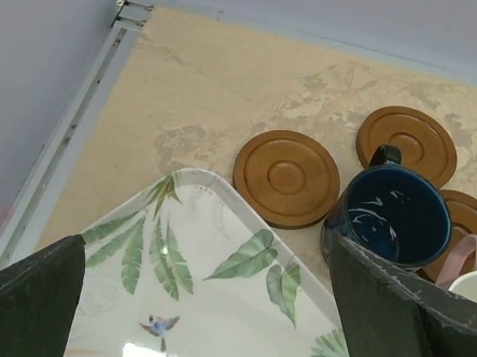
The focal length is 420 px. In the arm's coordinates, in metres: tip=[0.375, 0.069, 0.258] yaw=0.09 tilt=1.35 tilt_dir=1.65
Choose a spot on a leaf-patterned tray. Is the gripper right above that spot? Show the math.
Leaf-patterned tray: at (201, 312)
Spot straight below the gripper: (195, 341)
Offset right in the image ≈ 0.004 m
Offset up in the image ≈ 0.024 m
Image right, in the arm's axes = (cos(yaw), sin(yaw)) = (cos(0.09), sin(0.09)) = (0.996, 0.090)
Image up, in the arm's axes = (-sin(yaw), cos(yaw)) = (-0.090, 0.996)
Move = offset right * image right + offset up * image up = 0.004 * (0.996, 0.090) + 0.024 * (-0.090, 0.996) = (0.002, 0.024) m
Target = tip + move = (0.375, 0.069) + (0.002, 0.024) = (0.377, 0.093) m
Length of the move = sqrt(0.002^2 + 0.024^2) = 0.024 m
Lined up (within 0.02 m)? 0.024 >= 0.02, so no
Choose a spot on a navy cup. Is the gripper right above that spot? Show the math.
Navy cup: at (390, 211)
Spot straight below the gripper: (195, 341)
Offset right in the image ≈ 0.174 m
Offset up in the image ≈ 0.109 m
Image right, in the arm's axes = (cos(yaw), sin(yaw)) = (cos(0.09), sin(0.09)) = (0.996, 0.090)
Image up, in the arm's axes = (-sin(yaw), cos(yaw)) = (-0.090, 0.996)
Move = offset right * image right + offset up * image up = 0.174 * (0.996, 0.090) + 0.109 * (-0.090, 0.996) = (0.163, 0.124) m
Target = tip + move = (0.375, 0.069) + (0.163, 0.124) = (0.538, 0.193) m
Length of the move = sqrt(0.163^2 + 0.124^2) = 0.205 m
Lined up (within 0.02 m)? 0.205 >= 0.02, so no
